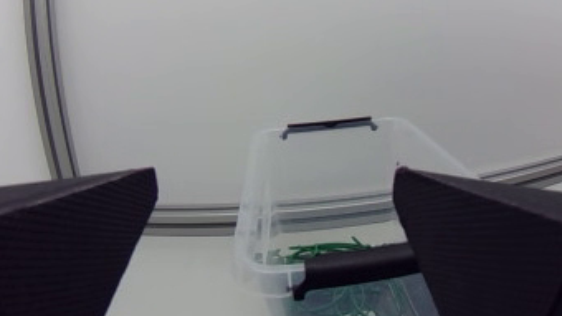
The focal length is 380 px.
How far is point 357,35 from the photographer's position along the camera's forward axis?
530mm

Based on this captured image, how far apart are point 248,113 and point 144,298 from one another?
31.3 centimetres

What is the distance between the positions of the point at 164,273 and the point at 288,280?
1.169 feet

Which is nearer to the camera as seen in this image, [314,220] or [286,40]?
[286,40]

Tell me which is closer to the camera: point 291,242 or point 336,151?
point 336,151

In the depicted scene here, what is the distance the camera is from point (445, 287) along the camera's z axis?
0.264ft

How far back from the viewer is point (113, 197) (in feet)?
0.26

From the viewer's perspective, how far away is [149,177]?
101 millimetres

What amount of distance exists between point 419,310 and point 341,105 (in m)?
0.39

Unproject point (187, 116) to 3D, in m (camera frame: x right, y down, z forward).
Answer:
(-0.146, -0.062, 0.572)

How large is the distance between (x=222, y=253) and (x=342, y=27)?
382 millimetres

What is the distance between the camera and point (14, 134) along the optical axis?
46.2 cm

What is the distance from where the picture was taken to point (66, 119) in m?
0.56

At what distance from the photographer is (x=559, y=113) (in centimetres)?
58.0

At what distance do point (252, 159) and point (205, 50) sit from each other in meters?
0.25

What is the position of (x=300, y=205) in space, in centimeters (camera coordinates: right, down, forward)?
(2.9, 7.5, 57.6)

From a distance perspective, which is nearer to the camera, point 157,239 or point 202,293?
point 202,293

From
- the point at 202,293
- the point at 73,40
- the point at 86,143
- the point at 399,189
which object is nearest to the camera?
the point at 399,189

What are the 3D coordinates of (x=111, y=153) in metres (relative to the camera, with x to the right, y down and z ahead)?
(-0.286, 0.001, 0.595)

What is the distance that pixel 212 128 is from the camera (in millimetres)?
579

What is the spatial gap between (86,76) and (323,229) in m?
0.45

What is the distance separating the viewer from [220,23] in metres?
0.52

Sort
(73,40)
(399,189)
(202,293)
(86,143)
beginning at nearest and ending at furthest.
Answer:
(399,189) < (202,293) < (73,40) < (86,143)
